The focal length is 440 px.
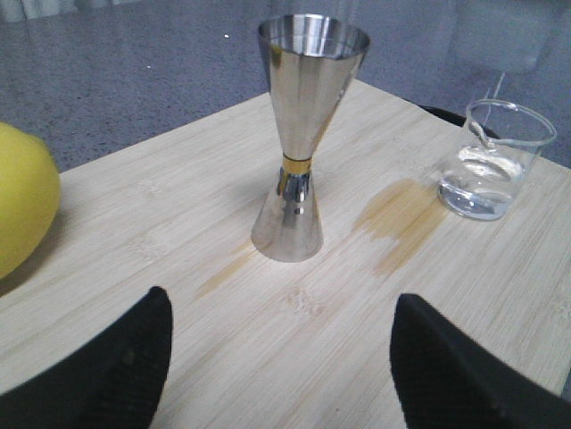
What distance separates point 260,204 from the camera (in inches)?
10.68

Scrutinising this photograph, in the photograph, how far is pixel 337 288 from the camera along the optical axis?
0.22 m

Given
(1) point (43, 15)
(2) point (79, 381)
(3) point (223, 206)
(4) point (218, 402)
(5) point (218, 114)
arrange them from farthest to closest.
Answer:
(1) point (43, 15), (5) point (218, 114), (3) point (223, 206), (4) point (218, 402), (2) point (79, 381)

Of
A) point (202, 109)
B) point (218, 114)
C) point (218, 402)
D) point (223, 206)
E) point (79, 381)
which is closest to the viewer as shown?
point (79, 381)

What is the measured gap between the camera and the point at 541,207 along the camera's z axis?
0.29 meters

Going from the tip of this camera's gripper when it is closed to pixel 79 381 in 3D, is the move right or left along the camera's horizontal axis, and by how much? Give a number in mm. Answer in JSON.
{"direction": "left", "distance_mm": 32}

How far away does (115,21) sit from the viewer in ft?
1.72

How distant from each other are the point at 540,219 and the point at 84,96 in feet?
1.19

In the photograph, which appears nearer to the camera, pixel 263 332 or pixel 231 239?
pixel 263 332

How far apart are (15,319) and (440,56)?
52.5 cm

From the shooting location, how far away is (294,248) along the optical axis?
0.23 meters

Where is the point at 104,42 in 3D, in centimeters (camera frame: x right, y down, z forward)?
(-19.4, -16.5, 47.5)

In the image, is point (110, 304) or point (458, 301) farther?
point (458, 301)

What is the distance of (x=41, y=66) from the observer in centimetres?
41.7

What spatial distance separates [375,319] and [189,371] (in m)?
0.09

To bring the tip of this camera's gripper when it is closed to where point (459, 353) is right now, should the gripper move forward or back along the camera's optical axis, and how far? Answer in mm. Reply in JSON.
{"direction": "back", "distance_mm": 31}

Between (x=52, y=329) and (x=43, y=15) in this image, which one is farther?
(x=43, y=15)

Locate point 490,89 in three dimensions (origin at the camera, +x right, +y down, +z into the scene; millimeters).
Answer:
(224, -117, 487)

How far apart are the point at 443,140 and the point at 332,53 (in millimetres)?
193

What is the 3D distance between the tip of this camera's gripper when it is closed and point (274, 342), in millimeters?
86

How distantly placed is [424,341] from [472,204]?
0.20m

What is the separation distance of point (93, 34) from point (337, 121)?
30.5cm

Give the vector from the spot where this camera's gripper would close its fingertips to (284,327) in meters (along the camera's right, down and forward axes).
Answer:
(0.000, 0.027, 0.086)

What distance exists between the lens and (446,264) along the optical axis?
24.4 cm

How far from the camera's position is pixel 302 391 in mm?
180

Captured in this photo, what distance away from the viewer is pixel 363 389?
0.18 meters

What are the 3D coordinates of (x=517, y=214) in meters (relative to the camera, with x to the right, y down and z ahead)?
(0.150, 0.012, 0.287)
